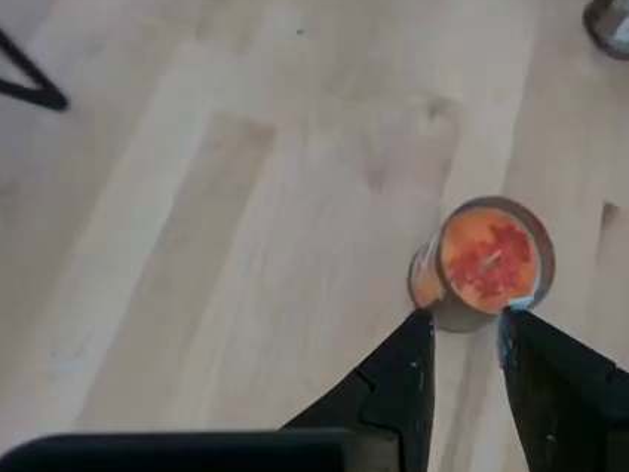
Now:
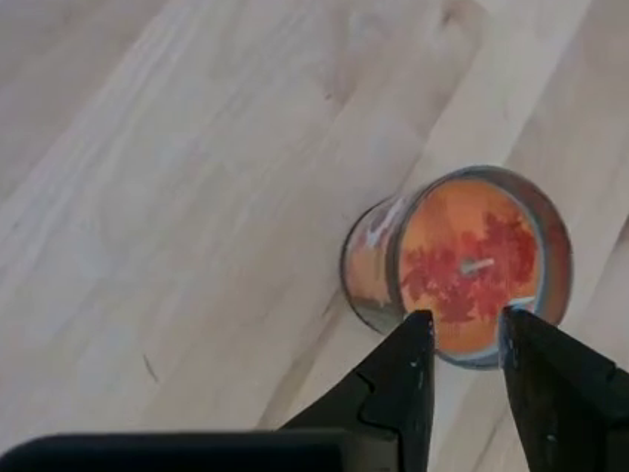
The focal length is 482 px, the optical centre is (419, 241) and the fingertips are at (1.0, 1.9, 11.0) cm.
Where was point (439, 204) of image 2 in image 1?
[458, 227]
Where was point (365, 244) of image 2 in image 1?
[421, 268]
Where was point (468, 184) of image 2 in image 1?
[473, 211]
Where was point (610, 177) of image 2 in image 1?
[581, 181]
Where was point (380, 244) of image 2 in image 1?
[430, 262]
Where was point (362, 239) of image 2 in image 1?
[419, 267]
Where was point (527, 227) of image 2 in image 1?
[519, 228]
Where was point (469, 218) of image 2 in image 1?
[480, 231]
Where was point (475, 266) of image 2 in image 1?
[491, 258]
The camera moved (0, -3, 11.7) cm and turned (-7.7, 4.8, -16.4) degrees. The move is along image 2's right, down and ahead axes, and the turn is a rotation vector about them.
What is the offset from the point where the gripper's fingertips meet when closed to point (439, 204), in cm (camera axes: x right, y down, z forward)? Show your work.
Match in image 1: (458, 227)
Lens distortion: small
Without the rotation = (458, 227) rotated by (7.7, -4.8, 16.4) degrees = (430, 169)
Disparity in y = 169 - 204 = -35 px
Pixels from centre = 169 - 241 = -72 px
Depth = (focal length × move down - pixels from centre × move ahead) / disparity = (482 × (-3) - (-72) × 11.7) / (-35) = (-1446 - (-842.4)) / (-35) = -603.6 / (-35) = 17.2 cm
Right of the camera = (x - centre x) × depth / focal length = (439 - 419) × 17.2 / 482 = 0.7 cm
Down from the camera = (y - centre y) × depth / focal length = (204 - 241) × 17.2 / 482 = -1.3 cm
From the fingertips = (right, down, depth) - fingertips = (0.7, -1.3, 17.2) - (1.0, 1.9, 11.0) = (-0.3, -3.2, 6.2) cm
Between the fingers? no
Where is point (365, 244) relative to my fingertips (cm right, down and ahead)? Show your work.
Match in image 1: (421, 268)
Lens distortion: small
Without the rotation = (421, 268) rotated by (7.7, -4.8, 16.4) degrees = (383, 198)
Disparity in y = 198 - 244 = -46 px
Pixels from centre = 198 - 241 = -43 px
Depth = (focal length × move down - pixels from centre × move ahead) / disparity = (482 × (-3) - (-43) × 11.7) / (-46) = (-1446 - (-503.1)) / (-46) = -942.9 / (-46) = 20.5 cm
Right of the camera = (x - centre x) × depth / focal length = (365 - 419) × 20.5 / 482 = -2.3 cm
Down from the camera = (y - centre y) × depth / focal length = (244 - 241) × 20.5 / 482 = 0.1 cm
From the fingertips = (right, down, depth) - fingertips = (-2.3, 0.1, 20.5) - (1.0, 1.9, 11.0) = (-3.3, -1.8, 9.5) cm
Between the fingers? no
